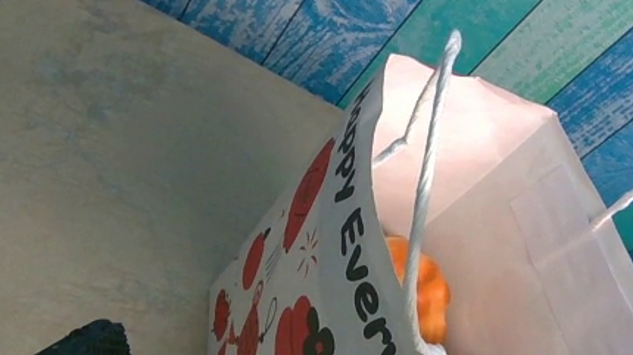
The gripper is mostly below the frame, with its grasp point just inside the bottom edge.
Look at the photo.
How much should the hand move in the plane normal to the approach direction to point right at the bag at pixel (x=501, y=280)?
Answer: The gripper should go 6.6 cm to the right and 14.8 cm down.
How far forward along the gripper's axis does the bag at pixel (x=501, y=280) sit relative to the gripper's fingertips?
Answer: 19.4 cm from the fingertips.
